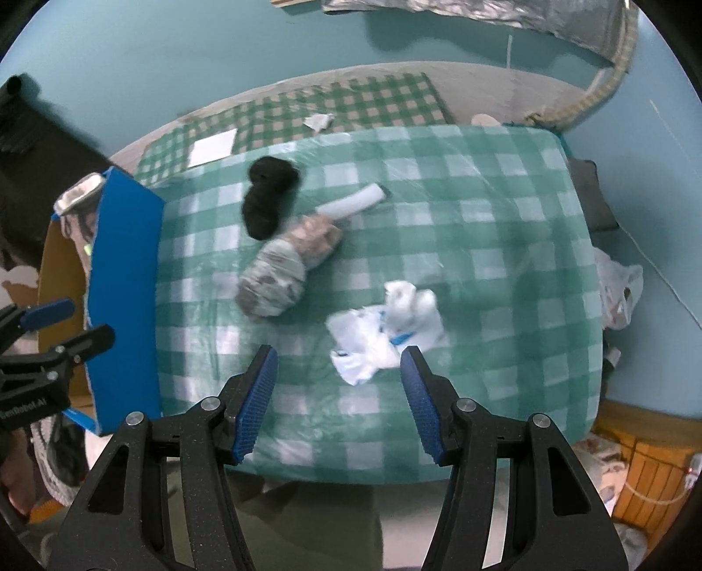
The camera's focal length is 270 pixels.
What is the depth value of pixel (463, 200) in centimeters?
25.6cm
What is the depth value of pixel (178, 176) in centimeters?
32.8cm
What is the depth value of pixel (374, 285) in centimeters?
25.6cm
What is the depth value of pixel (289, 347) in centimeters?
25.9cm
What is the depth value of pixel (485, 334) in centimeters?
22.9cm
What is the depth value of pixel (256, 361) in centimeters?
10.1cm
Please tell me the depth of pixel (128, 216) as seen from the camera. In centimeters, please.
25.2cm
